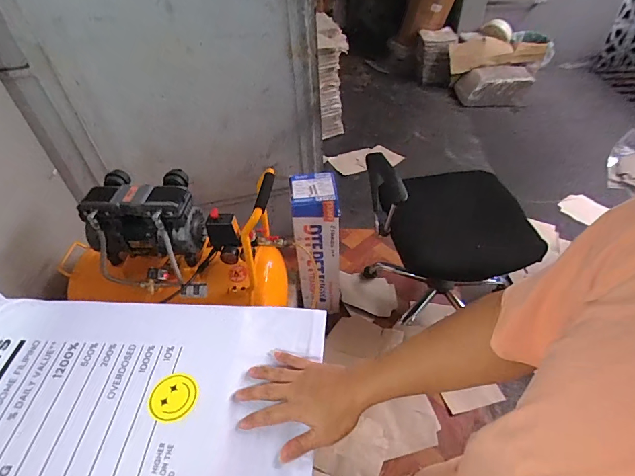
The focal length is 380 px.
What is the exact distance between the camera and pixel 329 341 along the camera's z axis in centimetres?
158.4

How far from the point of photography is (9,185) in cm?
108.2

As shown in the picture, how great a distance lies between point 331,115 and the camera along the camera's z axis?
2801mm

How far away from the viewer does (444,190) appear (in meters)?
1.387

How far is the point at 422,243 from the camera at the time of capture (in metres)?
1.289

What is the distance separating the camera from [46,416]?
508 mm

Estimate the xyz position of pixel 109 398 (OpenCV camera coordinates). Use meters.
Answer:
(-0.287, 0.221, 0.519)

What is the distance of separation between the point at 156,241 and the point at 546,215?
2083 mm

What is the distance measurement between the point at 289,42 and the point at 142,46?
445mm

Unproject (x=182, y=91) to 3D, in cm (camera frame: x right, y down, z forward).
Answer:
(-45.1, -49.2, 125.9)

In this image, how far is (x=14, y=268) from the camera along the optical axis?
1.080 meters

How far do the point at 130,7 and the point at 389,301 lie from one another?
1.439 metres

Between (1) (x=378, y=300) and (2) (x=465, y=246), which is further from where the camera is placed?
(1) (x=378, y=300)

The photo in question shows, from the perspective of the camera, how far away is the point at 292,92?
1314 mm

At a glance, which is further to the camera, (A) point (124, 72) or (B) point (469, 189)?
(B) point (469, 189)

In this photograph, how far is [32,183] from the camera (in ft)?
3.770

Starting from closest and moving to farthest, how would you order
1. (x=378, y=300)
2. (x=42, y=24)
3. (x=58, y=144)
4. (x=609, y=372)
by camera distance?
(x=609, y=372) → (x=42, y=24) → (x=58, y=144) → (x=378, y=300)

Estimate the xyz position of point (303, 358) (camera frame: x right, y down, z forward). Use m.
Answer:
(-0.021, 0.174, 0.541)

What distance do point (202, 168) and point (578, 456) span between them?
143.5 centimetres

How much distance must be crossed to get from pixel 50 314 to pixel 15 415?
6.53 inches

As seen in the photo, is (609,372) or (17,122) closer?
(609,372)

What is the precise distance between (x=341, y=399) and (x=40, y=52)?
1.224 m

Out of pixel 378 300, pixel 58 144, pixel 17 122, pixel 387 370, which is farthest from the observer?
pixel 378 300
